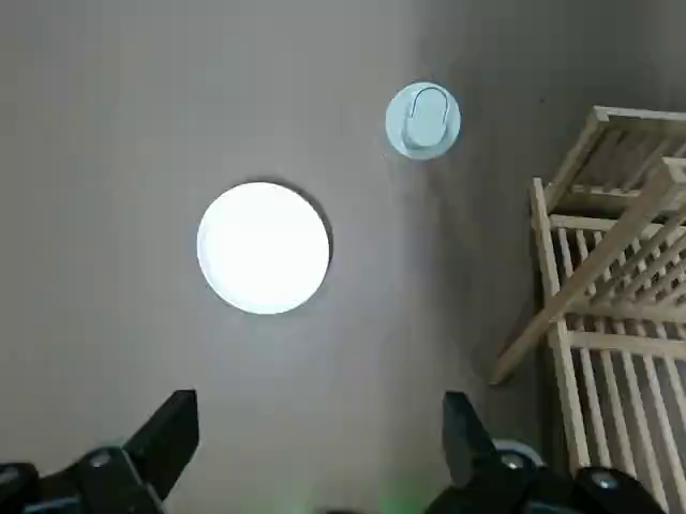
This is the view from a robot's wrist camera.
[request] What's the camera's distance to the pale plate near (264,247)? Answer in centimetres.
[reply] In camera coordinates, the pale plate near (264,247) has a depth of 59.5 centimetres.
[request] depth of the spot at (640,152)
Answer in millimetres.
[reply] Looking through the camera, the spot at (640,152) is about 473 millimetres away.
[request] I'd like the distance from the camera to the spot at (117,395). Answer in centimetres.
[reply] The camera sees the spot at (117,395) at a depth of 66.0 centimetres.
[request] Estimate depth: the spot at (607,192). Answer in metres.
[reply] In camera coordinates, the spot at (607,192) has a depth of 0.516 metres.
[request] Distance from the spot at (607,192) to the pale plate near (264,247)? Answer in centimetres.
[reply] From the pale plate near (264,247) to the spot at (607,192) it is 45.6 centimetres.
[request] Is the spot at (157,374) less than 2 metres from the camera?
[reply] Yes.
